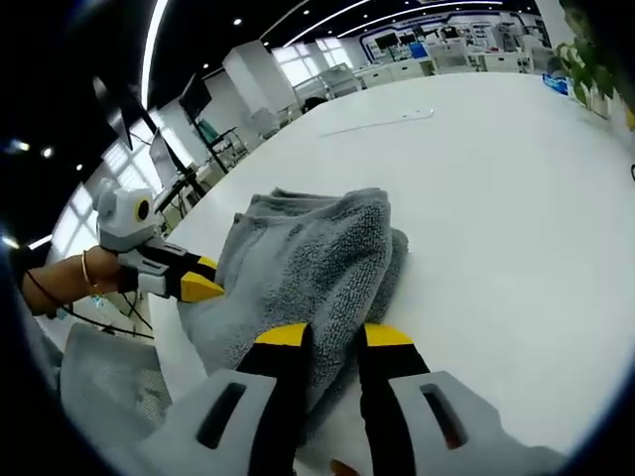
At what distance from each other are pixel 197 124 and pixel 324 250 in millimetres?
2103

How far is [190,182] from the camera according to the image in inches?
32.62

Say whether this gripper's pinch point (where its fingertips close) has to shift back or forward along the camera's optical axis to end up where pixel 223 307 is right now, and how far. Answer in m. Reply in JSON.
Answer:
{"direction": "forward", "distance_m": 0.032}

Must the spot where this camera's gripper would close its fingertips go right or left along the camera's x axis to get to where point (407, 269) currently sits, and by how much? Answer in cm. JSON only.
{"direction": "right", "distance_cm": 4.7}

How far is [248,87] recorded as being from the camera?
351.3 cm

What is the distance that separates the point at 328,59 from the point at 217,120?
3.919 m

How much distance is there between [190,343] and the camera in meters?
0.186

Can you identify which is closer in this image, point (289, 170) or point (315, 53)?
point (289, 170)

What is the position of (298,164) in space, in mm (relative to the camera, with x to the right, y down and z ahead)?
(-63, -139, 417)

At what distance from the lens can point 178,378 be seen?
152 mm

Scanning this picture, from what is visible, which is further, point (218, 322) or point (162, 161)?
point (162, 161)

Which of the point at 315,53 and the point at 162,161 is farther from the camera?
the point at 315,53

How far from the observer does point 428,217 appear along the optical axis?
171 millimetres

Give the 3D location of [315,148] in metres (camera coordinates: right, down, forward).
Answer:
(-0.031, -0.187, 0.448)

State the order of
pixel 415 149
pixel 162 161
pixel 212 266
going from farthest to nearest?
pixel 162 161 → pixel 415 149 → pixel 212 266

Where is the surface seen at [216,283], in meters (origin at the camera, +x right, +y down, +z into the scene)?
(-0.119, 0.056, 0.197)

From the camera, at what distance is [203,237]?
390mm

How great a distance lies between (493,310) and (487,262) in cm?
3.7

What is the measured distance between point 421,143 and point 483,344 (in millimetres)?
268

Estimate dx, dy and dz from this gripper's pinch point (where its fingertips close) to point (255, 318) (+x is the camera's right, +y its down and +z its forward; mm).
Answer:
(-64, 8, 8)

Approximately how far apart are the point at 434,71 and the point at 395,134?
249.8 cm

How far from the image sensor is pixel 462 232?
0.471ft

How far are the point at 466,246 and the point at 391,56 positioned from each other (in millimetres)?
6175

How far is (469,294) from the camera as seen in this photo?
11.0 centimetres

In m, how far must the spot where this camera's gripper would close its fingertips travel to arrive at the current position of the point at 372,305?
0.019

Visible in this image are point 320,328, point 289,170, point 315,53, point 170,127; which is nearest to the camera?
point 320,328

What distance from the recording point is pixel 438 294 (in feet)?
0.401
